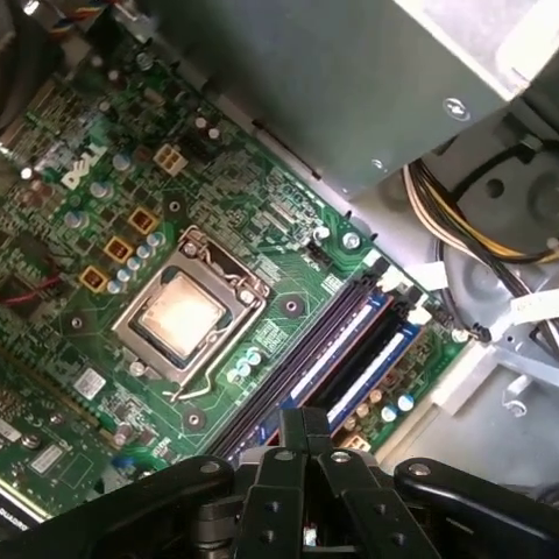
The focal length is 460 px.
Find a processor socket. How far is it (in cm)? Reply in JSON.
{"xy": [203, 299], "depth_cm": 22.2}
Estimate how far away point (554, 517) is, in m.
0.086
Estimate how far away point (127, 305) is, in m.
0.224
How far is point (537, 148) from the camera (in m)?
0.231
